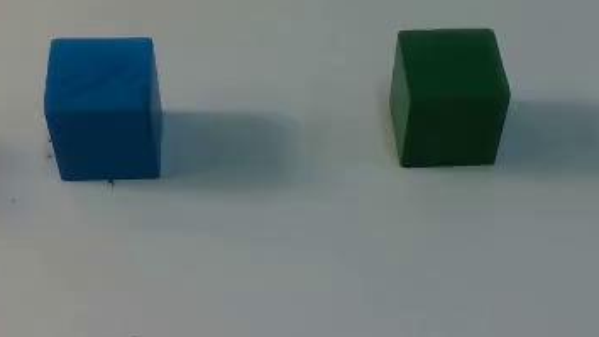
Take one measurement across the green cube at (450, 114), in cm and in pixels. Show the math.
True span ≈ 6.6 cm
Endpoints: (448, 31), (452, 165)
Apparent span = √((452 − 448)² + (165 − 31)²) = 134 px
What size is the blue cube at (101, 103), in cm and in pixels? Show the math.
True span ≈ 6.7 cm
Endpoints: (100, 40), (104, 179)
Apparent span = √((104 − 100)² + (179 − 40)²) = 139 px
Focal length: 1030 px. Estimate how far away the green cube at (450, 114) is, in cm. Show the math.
Distance from the camera = focal length × true span ÷ apparent span = 1030 × 6.6 ÷ 134 = 50.7 cm
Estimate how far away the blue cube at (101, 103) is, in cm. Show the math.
Distance from the camera = focal length × true span ÷ apparent span = 1030 × 6.7 ÷ 139 = 49.6 cm
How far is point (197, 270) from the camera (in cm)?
47.5
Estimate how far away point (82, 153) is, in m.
0.493
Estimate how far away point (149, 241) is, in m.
0.486
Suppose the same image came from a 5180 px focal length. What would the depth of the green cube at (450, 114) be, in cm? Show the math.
Distance from the camera = focal length × true span ÷ apparent span = 5180 × 6.6 ÷ 134 = 255.1 cm
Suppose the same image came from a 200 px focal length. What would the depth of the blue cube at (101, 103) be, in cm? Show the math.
Distance from the camera = focal length × true span ÷ apparent span = 200 × 6.7 ÷ 139 = 9.6 cm
